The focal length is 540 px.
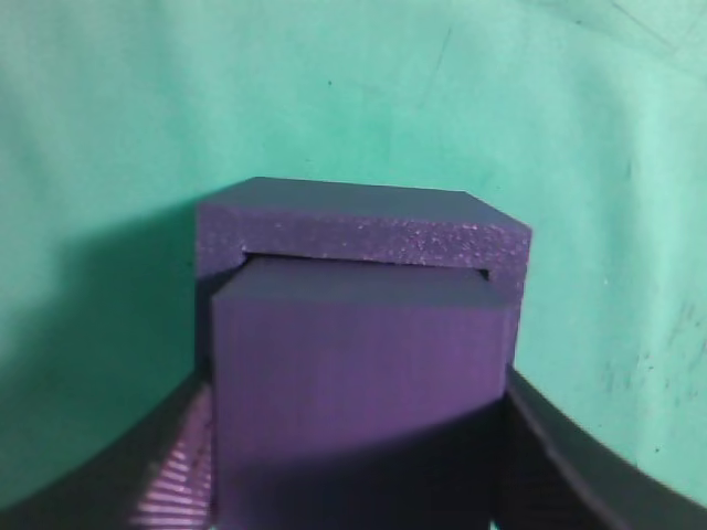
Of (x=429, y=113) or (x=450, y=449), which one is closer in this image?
(x=450, y=449)

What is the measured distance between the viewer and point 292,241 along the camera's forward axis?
13.0cm

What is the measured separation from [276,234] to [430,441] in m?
0.058

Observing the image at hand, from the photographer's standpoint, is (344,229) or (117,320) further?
(117,320)

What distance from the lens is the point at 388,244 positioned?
0.427 ft

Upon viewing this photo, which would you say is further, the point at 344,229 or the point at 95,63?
the point at 95,63

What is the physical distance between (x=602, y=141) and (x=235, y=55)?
5.59 inches

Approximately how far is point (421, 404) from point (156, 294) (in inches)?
5.95

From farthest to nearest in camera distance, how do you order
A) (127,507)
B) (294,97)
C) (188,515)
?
(294,97), (188,515), (127,507)

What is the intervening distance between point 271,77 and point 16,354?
0.156 m

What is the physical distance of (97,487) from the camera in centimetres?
7.2

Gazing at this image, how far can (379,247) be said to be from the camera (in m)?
0.130

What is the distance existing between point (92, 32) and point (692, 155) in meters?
0.230

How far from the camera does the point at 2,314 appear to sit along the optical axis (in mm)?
224

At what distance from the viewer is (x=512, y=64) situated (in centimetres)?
20.4

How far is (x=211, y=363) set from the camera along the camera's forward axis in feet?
0.362

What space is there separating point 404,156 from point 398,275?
0.314ft

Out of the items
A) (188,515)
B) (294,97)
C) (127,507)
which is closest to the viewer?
(127,507)

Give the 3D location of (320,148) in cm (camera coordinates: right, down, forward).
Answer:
(-1.3, -3.7, 20.6)

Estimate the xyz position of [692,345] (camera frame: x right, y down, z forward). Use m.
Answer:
(0.138, 0.041, 0.225)

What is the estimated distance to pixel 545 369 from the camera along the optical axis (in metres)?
0.227

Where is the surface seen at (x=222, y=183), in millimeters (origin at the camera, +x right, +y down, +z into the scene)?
(-51, -24, 210)

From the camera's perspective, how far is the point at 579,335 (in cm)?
22.4
